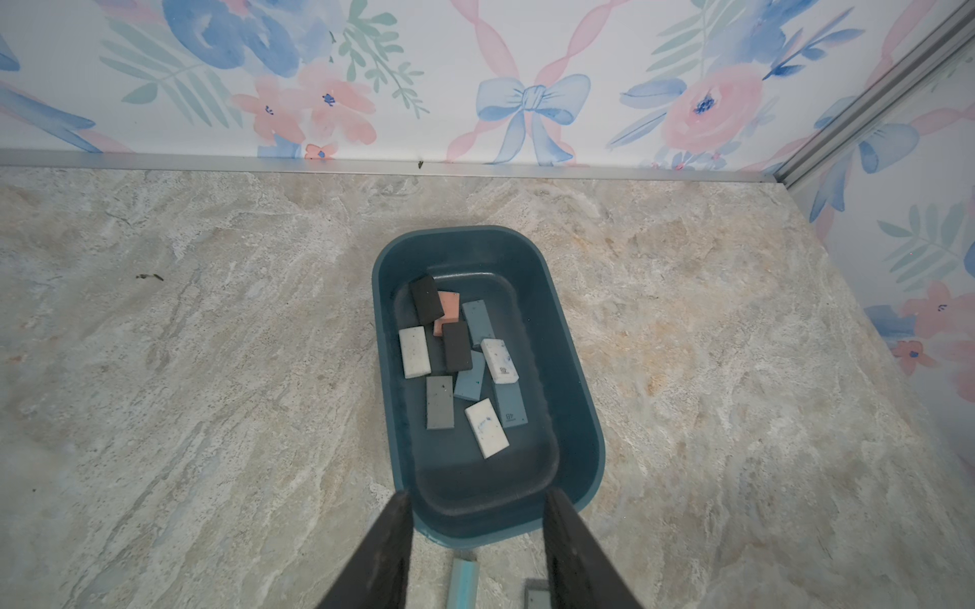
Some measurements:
Robot, how far are your fingertips from the dark grey eraser seen at (424,286) (meters)? Number only.
0.273
What forward distance along the gripper's axis separates the fingertips from the light blue eraser seen at (472,377) (meters)? Number only.
0.202
